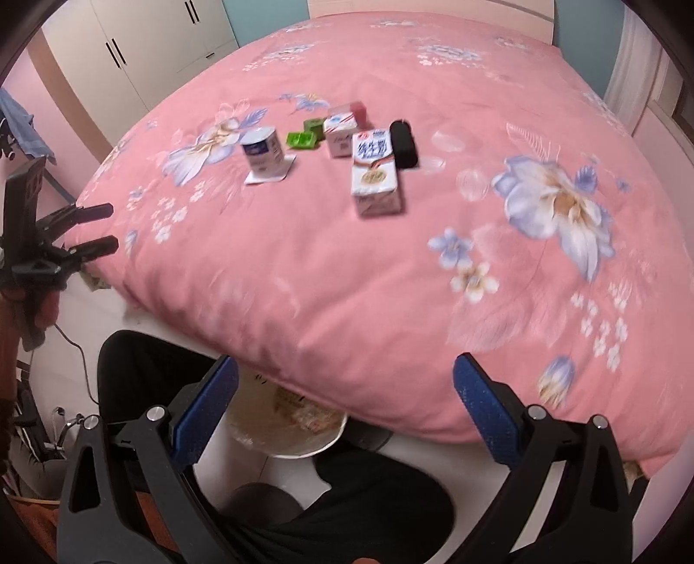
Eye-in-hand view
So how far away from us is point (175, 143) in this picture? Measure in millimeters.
Looking through the camera, point (175, 143) is about 471 millimeters away.
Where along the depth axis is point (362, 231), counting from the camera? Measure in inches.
Along the camera's viewing axis, point (362, 231) is 10.9 inches out.
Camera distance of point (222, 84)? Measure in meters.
The distance from the camera to point (222, 84) is 0.621 meters.
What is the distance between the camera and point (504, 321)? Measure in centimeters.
The estimated depth of point (504, 321) from the camera is 21.3 centimeters.
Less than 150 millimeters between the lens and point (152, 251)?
No.
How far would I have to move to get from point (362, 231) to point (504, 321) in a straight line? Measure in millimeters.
The vector from point (362, 231) to point (504, 321) has a length of 170 millimeters.
